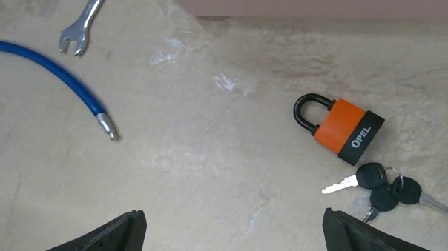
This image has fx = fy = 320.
<question>What's the actual width across the padlock? Round it.</question>
<answer>0.04 m</answer>
<question>Measure the straight-line distance from the steel wrench at (76, 32) to the padlock at (345, 132).
A: 0.22 m
B: 0.31 m
C: 0.11 m
D: 0.16 m</question>
<answer>B: 0.31 m</answer>
<question>How long is the padlock, measured along its longest visible side?
A: 0.11 m
B: 0.07 m</question>
<answer>B: 0.07 m</answer>
